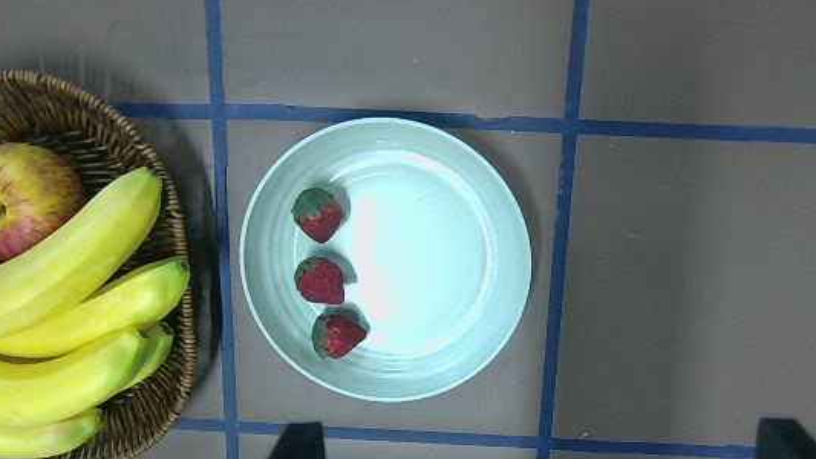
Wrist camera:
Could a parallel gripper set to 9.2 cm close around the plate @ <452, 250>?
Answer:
no
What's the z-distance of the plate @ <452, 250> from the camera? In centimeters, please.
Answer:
The plate @ <452, 250> is at a depth of 49.8 cm.
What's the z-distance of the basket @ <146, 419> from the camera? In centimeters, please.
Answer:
The z-distance from the camera to the basket @ <146, 419> is 51.2 cm.
